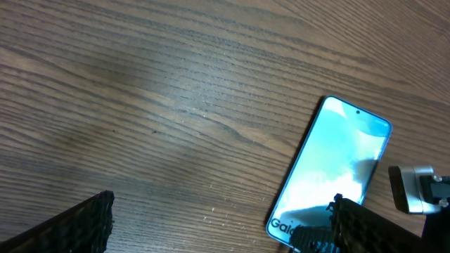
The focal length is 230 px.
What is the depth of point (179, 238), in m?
0.204
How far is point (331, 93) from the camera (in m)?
0.250
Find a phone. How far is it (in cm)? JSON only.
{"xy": [349, 133], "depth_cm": 25.1}
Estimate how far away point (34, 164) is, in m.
0.164
